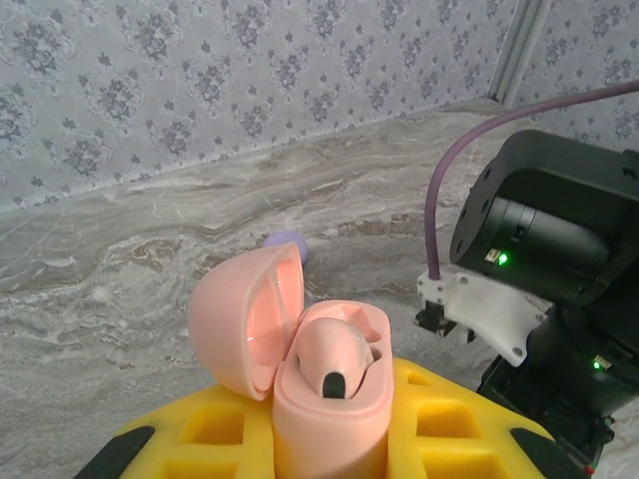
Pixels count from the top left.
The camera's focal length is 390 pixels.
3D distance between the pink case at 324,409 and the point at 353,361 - 1.0 centimeters
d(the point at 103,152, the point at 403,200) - 39.3 centimeters
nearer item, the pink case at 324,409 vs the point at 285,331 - The pink case at 324,409
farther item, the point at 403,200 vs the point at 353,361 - The point at 403,200
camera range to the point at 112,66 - 44.6 centimeters
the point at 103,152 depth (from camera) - 49.7 centimeters
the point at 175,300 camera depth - 37.8 centimeters
